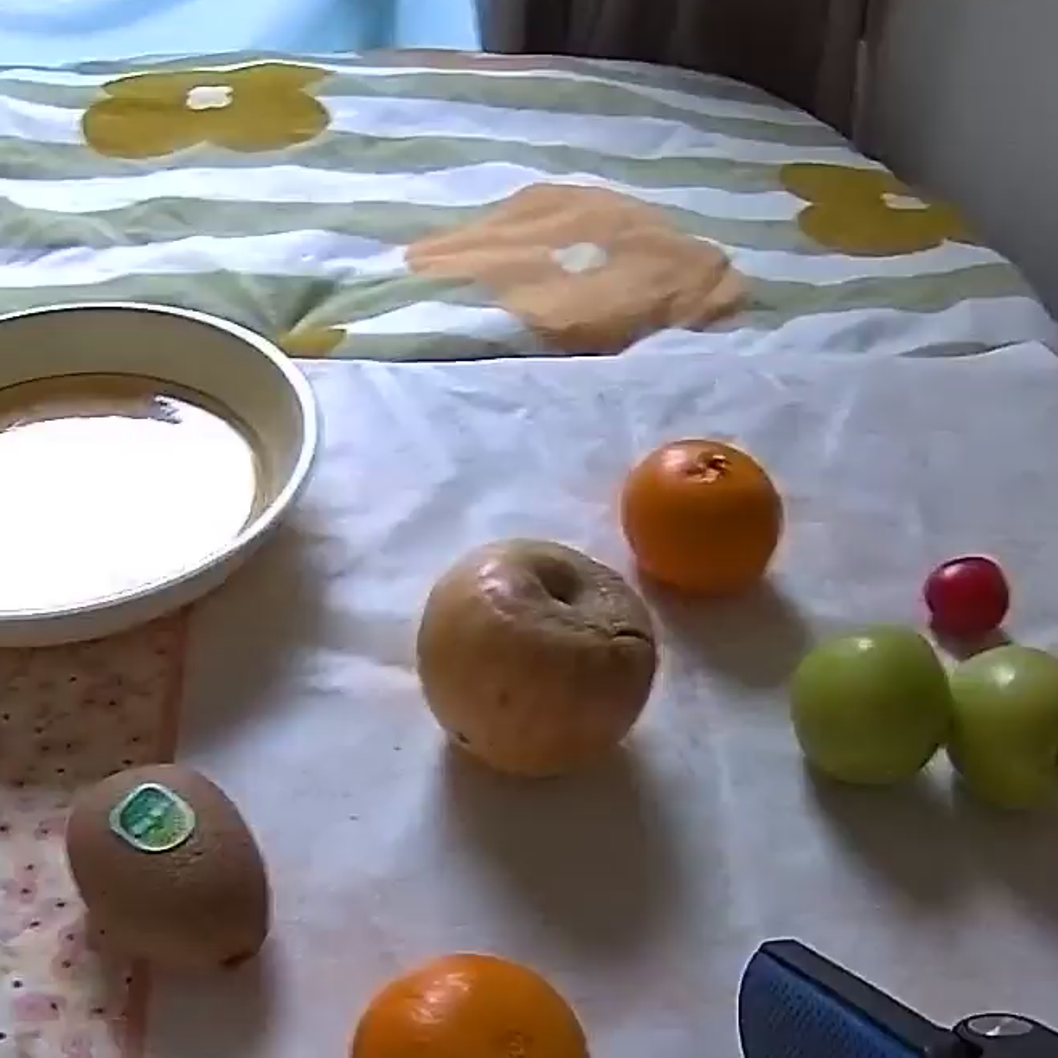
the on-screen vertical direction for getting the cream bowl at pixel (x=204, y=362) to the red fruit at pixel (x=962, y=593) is down
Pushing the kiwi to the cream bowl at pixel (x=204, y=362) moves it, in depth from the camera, farther
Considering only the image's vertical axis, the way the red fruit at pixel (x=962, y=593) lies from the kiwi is up.
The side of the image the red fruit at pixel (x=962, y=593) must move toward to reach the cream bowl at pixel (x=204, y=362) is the left.
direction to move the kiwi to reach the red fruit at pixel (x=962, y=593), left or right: right
